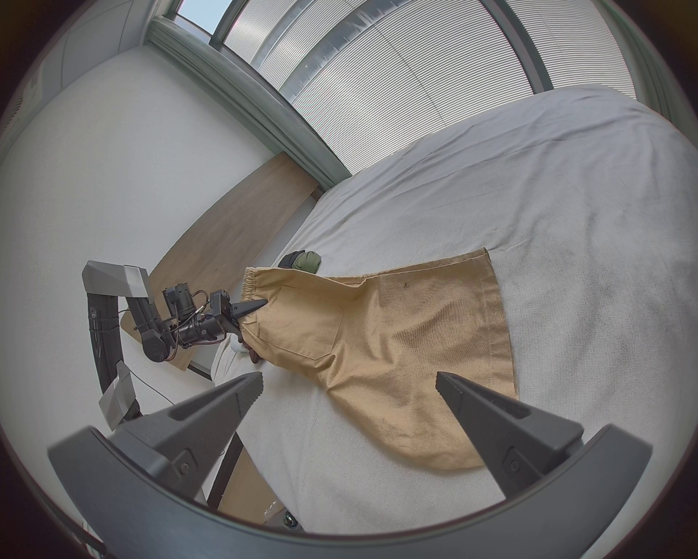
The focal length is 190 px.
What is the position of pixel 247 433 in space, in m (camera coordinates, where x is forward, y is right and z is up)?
(0.317, -0.226, -0.344)

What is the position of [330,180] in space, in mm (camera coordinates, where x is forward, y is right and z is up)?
(1342, -138, 758)

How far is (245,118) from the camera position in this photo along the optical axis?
1.027m

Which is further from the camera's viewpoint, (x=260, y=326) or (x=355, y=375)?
(x=260, y=326)

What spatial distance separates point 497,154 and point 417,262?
38.7 centimetres

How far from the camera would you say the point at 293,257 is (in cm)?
67.9

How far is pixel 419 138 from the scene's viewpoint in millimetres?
959

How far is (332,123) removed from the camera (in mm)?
1068

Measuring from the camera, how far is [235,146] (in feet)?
3.407

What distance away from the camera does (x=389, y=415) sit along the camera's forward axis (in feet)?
0.637

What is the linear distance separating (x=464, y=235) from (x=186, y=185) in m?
1.342

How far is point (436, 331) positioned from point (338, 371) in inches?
6.24

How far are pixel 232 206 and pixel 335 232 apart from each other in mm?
724

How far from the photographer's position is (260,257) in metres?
1.036

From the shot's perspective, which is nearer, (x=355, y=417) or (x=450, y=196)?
(x=355, y=417)

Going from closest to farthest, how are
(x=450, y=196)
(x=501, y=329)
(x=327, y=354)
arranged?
(x=501, y=329) → (x=327, y=354) → (x=450, y=196)

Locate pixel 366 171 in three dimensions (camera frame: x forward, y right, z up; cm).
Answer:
(106.3, 11.1, 66.6)

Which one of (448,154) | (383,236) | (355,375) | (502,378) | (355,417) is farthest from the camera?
(448,154)

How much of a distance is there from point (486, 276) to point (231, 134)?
5.500 ft

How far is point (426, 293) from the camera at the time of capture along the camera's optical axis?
27.2 centimetres

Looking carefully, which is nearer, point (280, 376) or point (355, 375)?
point (355, 375)

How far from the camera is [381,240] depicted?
17.80 inches

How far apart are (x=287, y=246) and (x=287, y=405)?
2.870 ft
